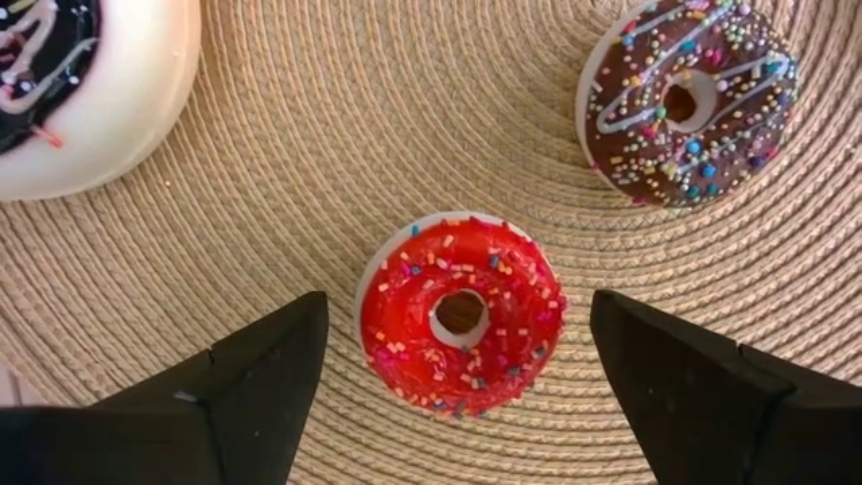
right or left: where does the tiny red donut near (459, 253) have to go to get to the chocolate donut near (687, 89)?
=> right
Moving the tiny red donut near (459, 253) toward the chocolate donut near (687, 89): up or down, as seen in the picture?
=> up
